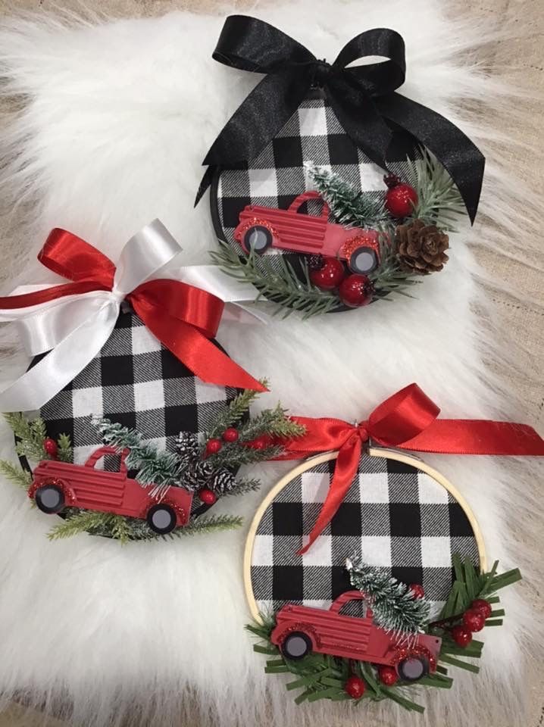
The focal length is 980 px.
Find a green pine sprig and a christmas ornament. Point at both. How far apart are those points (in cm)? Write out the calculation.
Green pine sprig: pixel (339, 669), depth ≈ 43.8 cm
Christmas ornament: pixel (392, 562), depth ≈ 43.6 cm
Gap in the image plane ≈ 5.4 cm
Depth gap = 43.8 - 43.6 = 0.2 cm
Straight-line distance = sqrt(gap in the image plane^2 + depth gap^2) = sqrt(5.4^2 + 0.2^2) = 5.4 cm
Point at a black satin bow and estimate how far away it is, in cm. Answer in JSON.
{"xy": [344, 97], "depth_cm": 44.2}
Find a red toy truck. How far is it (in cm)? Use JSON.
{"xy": [352, 638], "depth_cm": 43.1}
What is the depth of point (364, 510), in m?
0.438
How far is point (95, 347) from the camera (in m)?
0.436
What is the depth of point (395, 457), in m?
0.440
